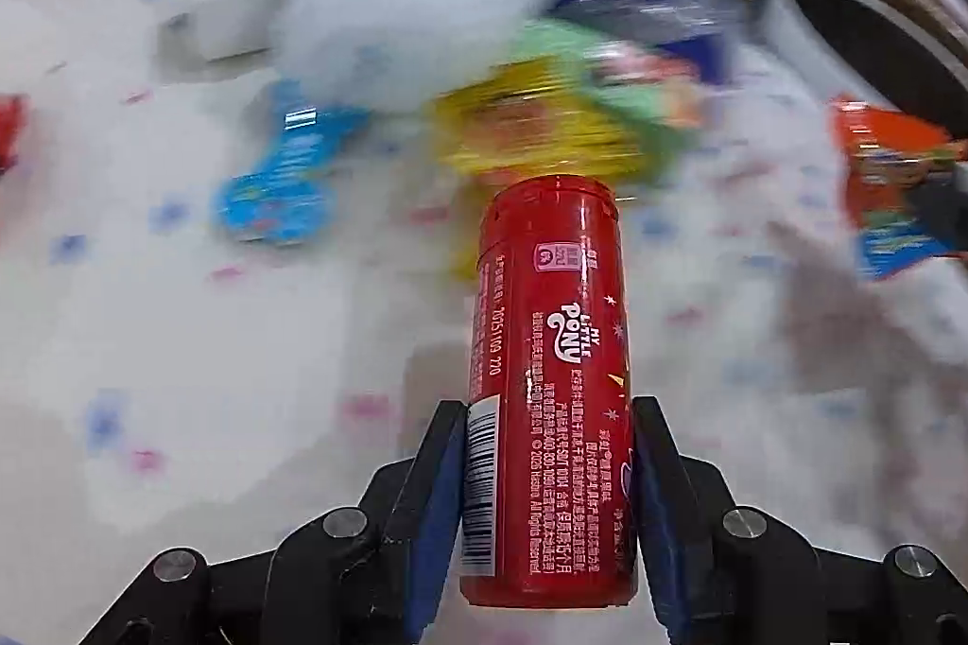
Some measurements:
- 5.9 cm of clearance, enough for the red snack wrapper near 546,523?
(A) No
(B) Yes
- B
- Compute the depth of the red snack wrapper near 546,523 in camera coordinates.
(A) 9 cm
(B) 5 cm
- A
